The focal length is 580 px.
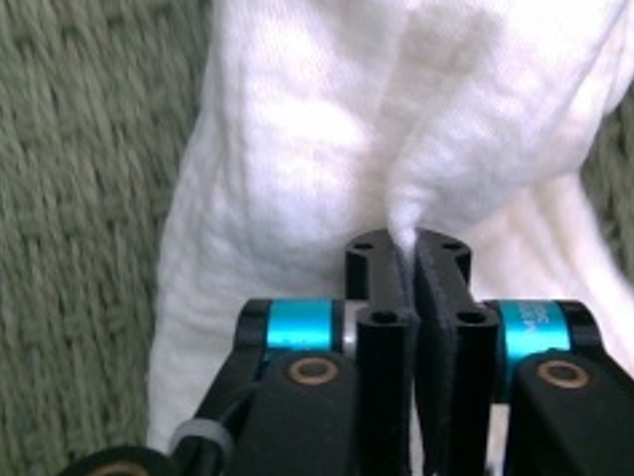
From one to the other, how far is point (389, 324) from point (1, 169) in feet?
0.331

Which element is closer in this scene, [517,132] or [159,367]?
[517,132]

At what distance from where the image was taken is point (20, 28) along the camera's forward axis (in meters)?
0.130

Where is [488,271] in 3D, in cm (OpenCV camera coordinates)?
(3.5, 0.7, 11.5)

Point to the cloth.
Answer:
(407, 76)

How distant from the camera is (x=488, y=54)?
0.317 ft

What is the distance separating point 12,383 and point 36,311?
18 mm

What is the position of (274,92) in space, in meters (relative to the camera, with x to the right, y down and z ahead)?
(-0.007, -0.025, 0.101)

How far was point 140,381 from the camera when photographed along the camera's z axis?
134 millimetres

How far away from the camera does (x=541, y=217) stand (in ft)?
0.379

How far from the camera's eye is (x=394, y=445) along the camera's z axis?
0.260ft

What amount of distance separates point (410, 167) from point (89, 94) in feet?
0.244

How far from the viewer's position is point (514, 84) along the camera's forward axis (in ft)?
0.327

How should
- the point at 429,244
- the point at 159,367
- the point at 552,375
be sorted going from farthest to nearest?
the point at 159,367 > the point at 429,244 > the point at 552,375

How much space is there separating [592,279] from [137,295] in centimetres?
9.8

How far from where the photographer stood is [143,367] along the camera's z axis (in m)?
0.134

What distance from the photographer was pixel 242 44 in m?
0.100

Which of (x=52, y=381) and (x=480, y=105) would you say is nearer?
(x=480, y=105)
